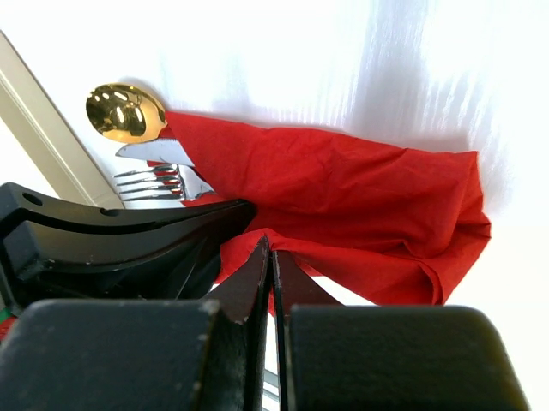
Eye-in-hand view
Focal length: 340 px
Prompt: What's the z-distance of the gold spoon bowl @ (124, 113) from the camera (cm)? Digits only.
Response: 20.7

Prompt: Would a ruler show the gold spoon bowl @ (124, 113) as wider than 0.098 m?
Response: no

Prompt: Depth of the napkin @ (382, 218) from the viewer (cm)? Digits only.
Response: 15.5

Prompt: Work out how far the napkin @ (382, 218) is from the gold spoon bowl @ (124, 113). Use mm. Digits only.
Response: 164

